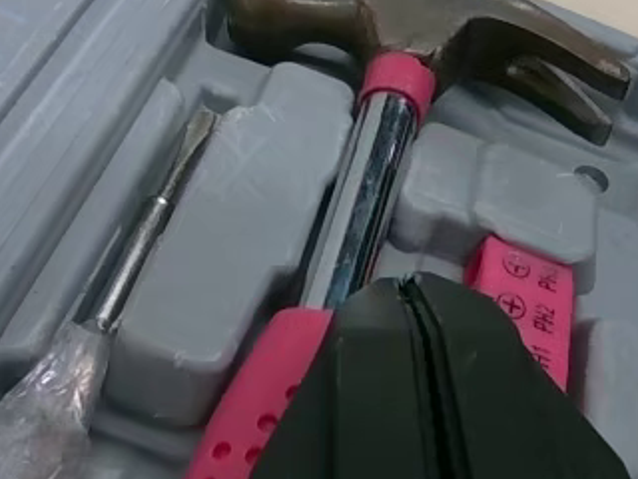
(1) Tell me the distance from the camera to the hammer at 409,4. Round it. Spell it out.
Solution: Six inches.
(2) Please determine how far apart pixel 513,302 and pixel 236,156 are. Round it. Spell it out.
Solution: Two inches.
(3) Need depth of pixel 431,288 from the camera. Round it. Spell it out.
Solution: Four inches.
